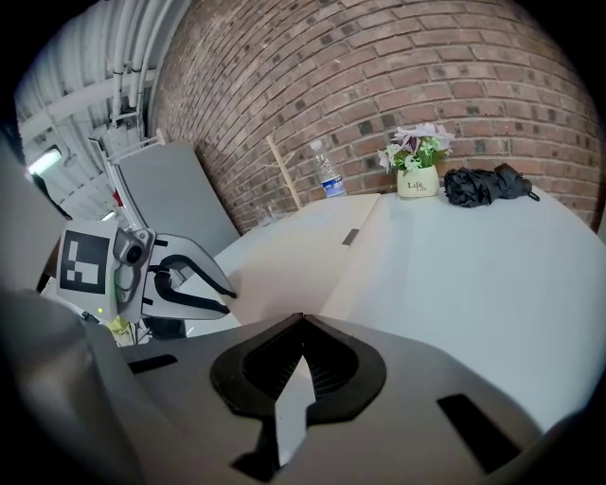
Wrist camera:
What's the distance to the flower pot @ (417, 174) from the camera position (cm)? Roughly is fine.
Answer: 29
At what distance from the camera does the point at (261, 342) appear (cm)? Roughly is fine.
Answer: 7
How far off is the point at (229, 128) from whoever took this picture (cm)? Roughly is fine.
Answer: 59
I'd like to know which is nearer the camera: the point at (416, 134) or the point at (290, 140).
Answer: point at (416, 134)
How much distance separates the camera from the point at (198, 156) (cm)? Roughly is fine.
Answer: 86
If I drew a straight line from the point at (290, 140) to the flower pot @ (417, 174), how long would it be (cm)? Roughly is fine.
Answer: 48
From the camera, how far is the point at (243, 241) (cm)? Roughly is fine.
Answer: 64
